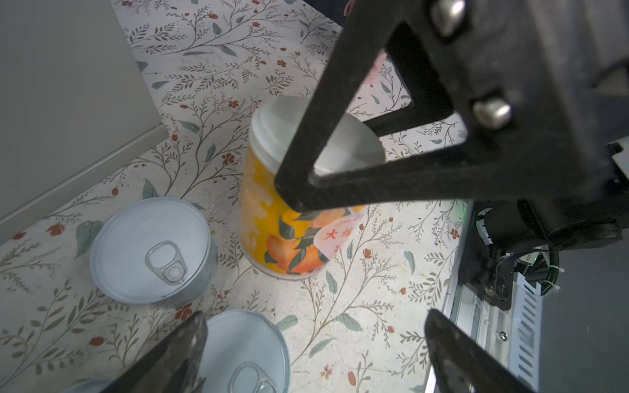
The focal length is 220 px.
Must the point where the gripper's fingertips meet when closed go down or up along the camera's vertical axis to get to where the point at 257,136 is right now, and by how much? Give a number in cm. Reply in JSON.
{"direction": "up", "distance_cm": 7.3}

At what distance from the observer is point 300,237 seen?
0.330ft

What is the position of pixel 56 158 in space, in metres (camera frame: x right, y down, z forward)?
(-0.220, -0.030, 0.187)

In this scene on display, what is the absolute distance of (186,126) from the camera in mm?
286

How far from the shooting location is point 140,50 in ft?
1.05

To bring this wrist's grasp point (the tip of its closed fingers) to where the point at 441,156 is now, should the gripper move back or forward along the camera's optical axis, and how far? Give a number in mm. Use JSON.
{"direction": "back", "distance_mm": 35}

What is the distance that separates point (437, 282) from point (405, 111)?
23.3cm

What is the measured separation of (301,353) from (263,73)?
0.37 metres

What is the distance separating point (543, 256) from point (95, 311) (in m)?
0.57

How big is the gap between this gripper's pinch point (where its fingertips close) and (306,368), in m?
0.15

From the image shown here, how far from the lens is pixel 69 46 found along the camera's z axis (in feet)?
0.51

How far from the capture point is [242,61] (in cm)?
36.5

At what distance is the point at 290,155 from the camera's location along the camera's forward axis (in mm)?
70

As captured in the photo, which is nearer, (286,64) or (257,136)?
(257,136)

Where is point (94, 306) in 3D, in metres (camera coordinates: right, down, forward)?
(-0.188, 0.088, 0.188)

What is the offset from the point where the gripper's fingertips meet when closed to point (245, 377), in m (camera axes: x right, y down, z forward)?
(-0.045, 0.062, 0.053)

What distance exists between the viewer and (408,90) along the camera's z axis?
128 mm

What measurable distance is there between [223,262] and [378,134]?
0.622ft

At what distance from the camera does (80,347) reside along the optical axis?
0.575 feet

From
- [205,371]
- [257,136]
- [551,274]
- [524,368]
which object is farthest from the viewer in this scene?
[551,274]

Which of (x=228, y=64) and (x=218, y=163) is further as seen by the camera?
(x=228, y=64)

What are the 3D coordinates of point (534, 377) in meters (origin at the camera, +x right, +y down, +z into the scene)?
(0.258, 0.199, 0.260)

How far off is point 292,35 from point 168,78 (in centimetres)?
24.3

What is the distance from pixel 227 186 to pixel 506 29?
266mm

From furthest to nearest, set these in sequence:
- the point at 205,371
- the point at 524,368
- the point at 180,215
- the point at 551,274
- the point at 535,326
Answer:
the point at 551,274 → the point at 535,326 → the point at 524,368 → the point at 180,215 → the point at 205,371

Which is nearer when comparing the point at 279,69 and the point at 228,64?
the point at 228,64

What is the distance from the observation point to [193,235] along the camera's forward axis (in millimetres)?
176
